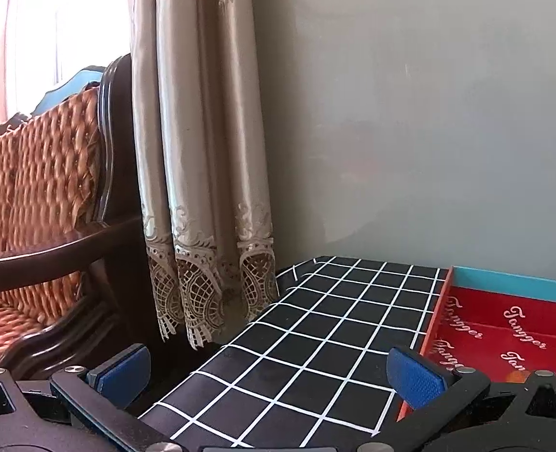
What's the camera depth reading for the spot at (291,182)?
A: 2297 millimeters
B: 598 millimeters
C: 936 millimeters
D: 1466 millimeters
B
What's the camera depth reading for the spot at (263,239)?
A: 1075 millimeters
B: 566 millimeters
B
What's the camera depth reading for the spot at (247,439)?
A: 199 millimeters
B: 422 millimeters
A
What's the camera depth reading for the spot at (380,102)?
A: 339 millimeters
B: 498 millimeters
B
What's the camera depth reading for the spot at (461,243)?
A: 341 millimeters
B: 480 millimeters
C: 677 millimeters
B
